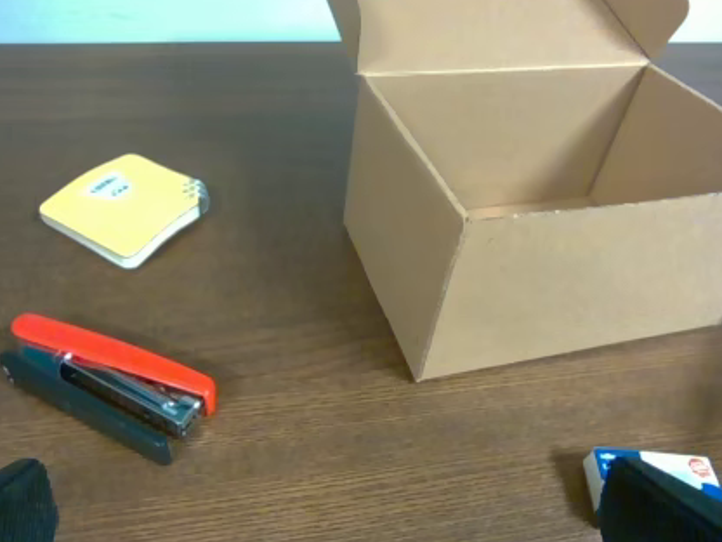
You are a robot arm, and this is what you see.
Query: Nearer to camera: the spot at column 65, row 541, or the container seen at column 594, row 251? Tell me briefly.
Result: Pretty sure it's the spot at column 65, row 541.
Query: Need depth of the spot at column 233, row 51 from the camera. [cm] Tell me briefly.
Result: Maybe 55.7 centimetres.
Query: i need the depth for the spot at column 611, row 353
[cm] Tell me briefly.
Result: 31.4 centimetres, roughly.
